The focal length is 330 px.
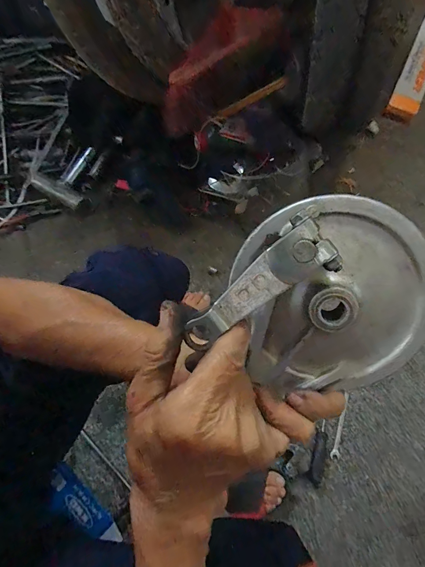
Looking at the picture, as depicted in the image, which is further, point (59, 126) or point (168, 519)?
point (59, 126)

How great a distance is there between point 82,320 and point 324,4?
0.63m

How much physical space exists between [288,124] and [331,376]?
67.9 cm

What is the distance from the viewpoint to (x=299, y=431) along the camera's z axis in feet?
0.71

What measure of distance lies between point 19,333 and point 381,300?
0.28 meters

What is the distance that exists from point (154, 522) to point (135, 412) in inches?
2.61

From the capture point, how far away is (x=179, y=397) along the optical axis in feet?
0.56

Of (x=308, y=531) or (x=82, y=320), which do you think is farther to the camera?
(x=308, y=531)

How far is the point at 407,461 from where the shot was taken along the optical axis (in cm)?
66.7

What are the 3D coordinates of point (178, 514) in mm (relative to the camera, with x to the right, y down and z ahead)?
(-20, 136, 194)

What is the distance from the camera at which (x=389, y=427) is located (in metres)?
0.70

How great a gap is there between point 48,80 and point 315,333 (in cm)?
107.4

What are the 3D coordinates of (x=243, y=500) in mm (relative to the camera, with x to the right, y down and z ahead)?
(60, 406, 614)

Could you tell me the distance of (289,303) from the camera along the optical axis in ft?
0.71

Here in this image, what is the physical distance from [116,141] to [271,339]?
80.7 centimetres

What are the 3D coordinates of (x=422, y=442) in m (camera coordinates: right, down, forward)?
(0.444, 0.336, 0.677)

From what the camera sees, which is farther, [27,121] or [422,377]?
[27,121]

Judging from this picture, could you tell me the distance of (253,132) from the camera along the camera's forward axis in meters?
0.78

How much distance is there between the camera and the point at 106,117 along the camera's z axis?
85.9 centimetres

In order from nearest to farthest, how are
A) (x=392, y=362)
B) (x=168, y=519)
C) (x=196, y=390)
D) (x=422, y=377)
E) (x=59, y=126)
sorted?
(x=196, y=390) → (x=168, y=519) → (x=392, y=362) → (x=422, y=377) → (x=59, y=126)

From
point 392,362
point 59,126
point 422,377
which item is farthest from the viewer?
point 59,126

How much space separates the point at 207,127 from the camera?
76.6 centimetres

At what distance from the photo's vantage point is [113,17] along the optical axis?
2.009 ft
